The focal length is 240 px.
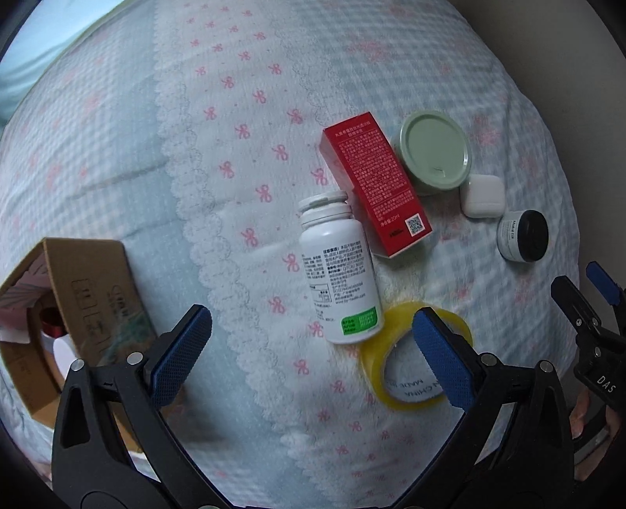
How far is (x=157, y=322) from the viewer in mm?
185

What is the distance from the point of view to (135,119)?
180 mm

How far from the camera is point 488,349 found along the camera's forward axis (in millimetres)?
194

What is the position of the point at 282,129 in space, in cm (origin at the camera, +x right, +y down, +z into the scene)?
(-2.6, -9.6, 19.3)

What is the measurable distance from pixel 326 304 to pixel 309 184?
97mm

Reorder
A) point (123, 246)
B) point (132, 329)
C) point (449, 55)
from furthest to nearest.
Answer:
point (449, 55) → point (123, 246) → point (132, 329)

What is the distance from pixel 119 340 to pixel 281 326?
140 mm

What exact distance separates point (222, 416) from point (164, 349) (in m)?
0.182

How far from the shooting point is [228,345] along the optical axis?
18.9 cm

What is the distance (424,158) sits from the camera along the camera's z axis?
16.4cm

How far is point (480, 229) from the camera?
0.665 ft

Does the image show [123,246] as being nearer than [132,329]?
No

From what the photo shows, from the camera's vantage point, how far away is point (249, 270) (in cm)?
19.2

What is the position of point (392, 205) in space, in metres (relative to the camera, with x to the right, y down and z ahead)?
(0.056, -0.024, 0.161)

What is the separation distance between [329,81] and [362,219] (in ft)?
0.458

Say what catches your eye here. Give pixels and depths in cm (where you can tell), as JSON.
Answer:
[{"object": "white earbud case", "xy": [482, 195], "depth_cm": 18.8}, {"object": "open cardboard box", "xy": [71, 312]}, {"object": "pale green tin", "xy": [434, 151], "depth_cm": 16.4}, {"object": "red carton", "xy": [371, 184], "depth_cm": 16.0}, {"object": "small black-lidded jar", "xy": [524, 235]}, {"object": "bed", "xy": [234, 137], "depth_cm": 18.9}]

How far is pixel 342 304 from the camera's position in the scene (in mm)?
155
